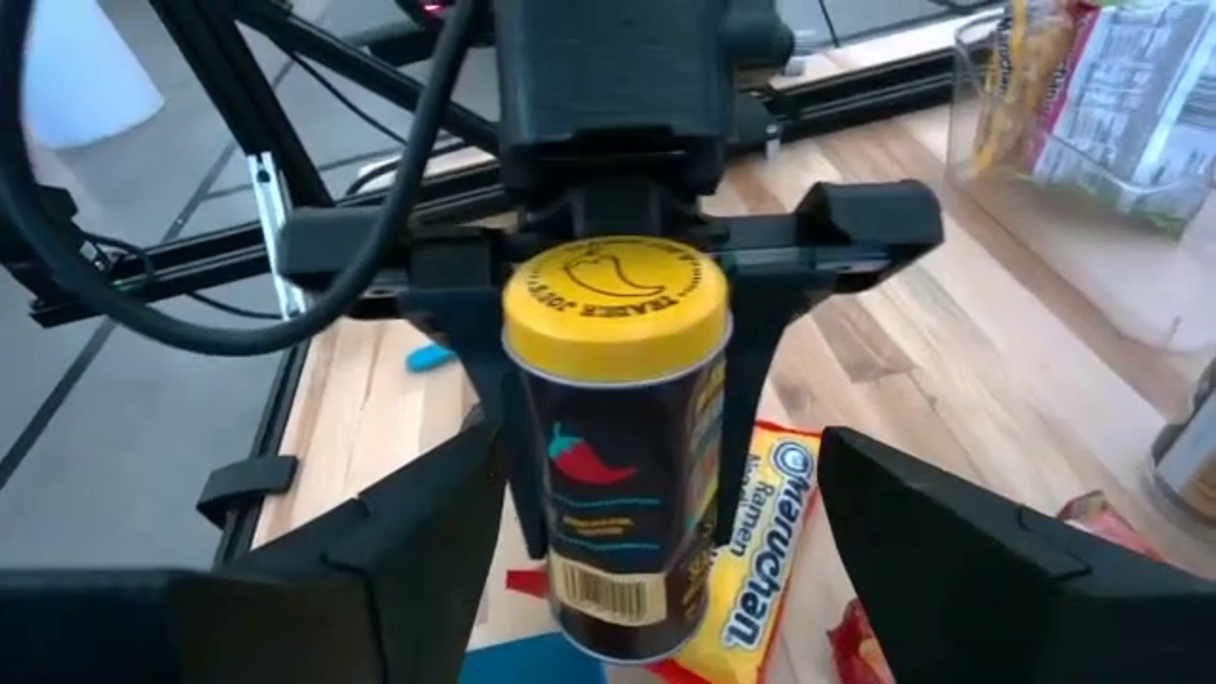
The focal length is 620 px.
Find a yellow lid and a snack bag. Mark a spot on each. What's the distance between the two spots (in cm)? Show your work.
Yellow lid: pixel (614, 301), depth ≈ 12.4 cm
Snack bag: pixel (724, 656), depth ≈ 24.0 cm
Gap across the image ≈ 13.8 cm
Depth gap = 24.0 − 12.4 = 11.6 cm
Straight-line distance = √(gap across the image² + depth gap²) = √(13.8² + 11.6²) = 18.0 cm
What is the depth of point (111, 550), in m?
1.437
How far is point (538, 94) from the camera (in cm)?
12.0
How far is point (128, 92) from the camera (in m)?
3.417
